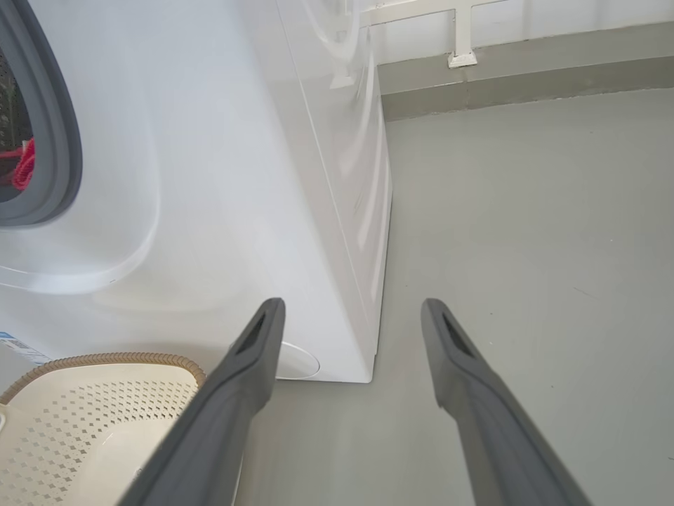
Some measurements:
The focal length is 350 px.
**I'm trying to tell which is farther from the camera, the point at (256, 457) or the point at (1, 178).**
The point at (256, 457).

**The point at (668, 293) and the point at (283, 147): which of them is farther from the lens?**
The point at (668, 293).

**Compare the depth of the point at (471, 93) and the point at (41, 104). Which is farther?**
The point at (471, 93).

